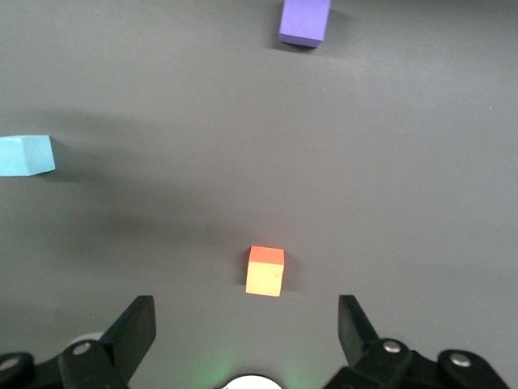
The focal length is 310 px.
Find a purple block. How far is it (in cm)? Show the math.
Pixel: (305, 23)
Edges: (281, 18), (326, 24)
Apparent size = √((326 - 281)² + (24 - 18)²) = 45 px
True size ≈ 6.3 cm
Depth = focal length · true size / apparent size = 310 · 6.3 / 45 = 43.4 cm
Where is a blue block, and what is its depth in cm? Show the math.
Pixel: (26, 154)
Edges: (27, 135), (27, 176)
Apparent size = 176 - 135 = 41 px
True size ≈ 6.6 cm
Depth = focal length · true size / apparent size = 310 · 6.6 / 41 = 49.9 cm
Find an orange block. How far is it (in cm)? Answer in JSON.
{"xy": [266, 271], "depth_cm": 53.5}
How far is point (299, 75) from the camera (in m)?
0.501
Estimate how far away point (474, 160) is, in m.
0.525
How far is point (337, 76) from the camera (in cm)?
49.9
